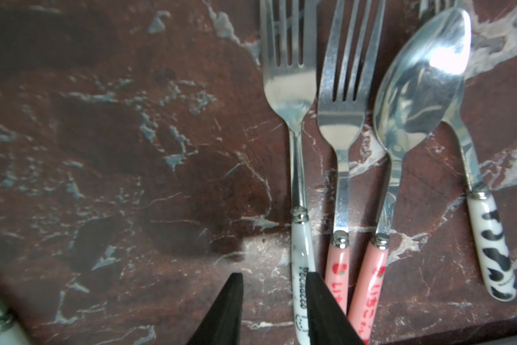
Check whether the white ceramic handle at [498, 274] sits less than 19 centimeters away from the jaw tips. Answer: Yes
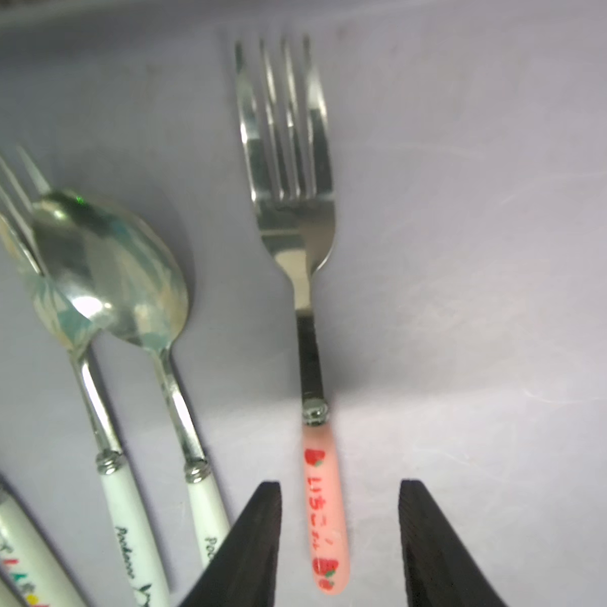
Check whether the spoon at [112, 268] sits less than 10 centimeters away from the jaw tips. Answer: Yes
